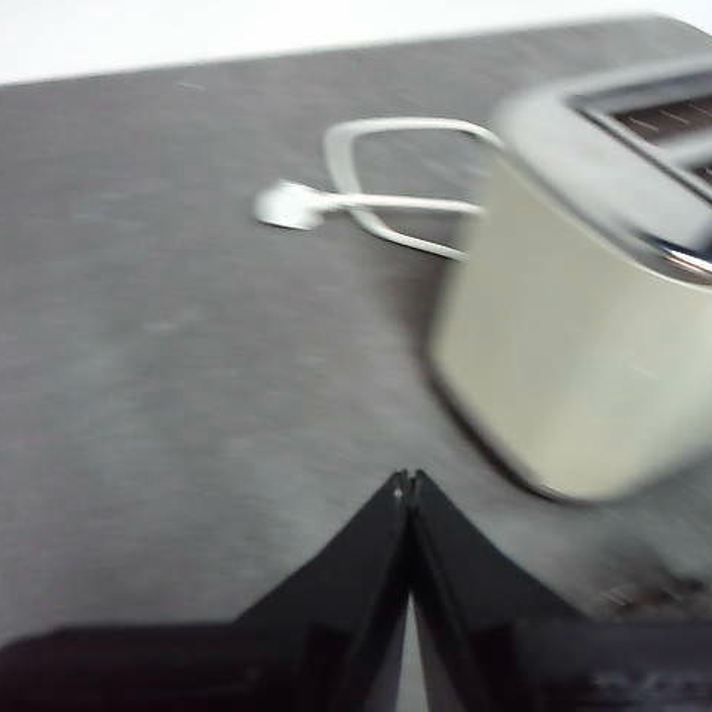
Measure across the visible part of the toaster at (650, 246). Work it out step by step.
Actual span ≈ 22.4 cm
Edges: (650, 66), (650, 479)
Span in pixels = 479 - 66 = 413 px
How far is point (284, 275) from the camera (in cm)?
48.7
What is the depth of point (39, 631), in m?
0.298
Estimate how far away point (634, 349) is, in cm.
27.7
